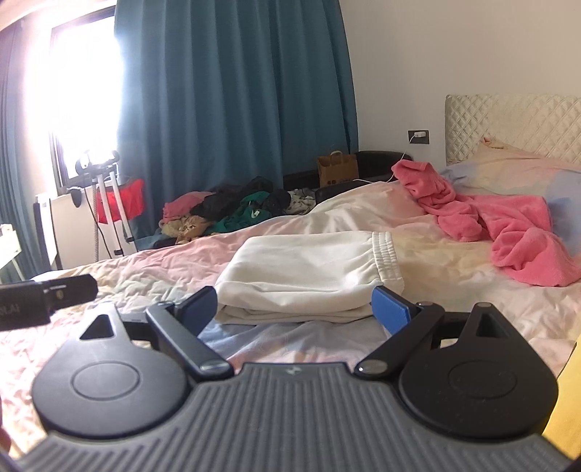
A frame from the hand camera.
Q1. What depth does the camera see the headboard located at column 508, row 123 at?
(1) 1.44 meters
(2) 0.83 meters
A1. (2) 0.83 meters

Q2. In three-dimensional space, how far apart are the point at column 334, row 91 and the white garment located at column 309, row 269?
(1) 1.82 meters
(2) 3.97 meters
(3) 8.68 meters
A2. (1) 1.82 meters

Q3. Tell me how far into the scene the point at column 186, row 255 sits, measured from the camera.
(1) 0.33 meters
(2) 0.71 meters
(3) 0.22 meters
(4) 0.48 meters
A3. (2) 0.71 meters

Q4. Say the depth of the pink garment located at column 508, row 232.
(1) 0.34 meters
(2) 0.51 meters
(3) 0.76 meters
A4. (2) 0.51 meters

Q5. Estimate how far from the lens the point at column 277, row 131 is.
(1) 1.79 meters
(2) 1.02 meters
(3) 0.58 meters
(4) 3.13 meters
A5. (1) 1.79 meters

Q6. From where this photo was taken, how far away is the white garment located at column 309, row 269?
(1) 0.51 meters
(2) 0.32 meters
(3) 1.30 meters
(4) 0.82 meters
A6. (1) 0.51 meters

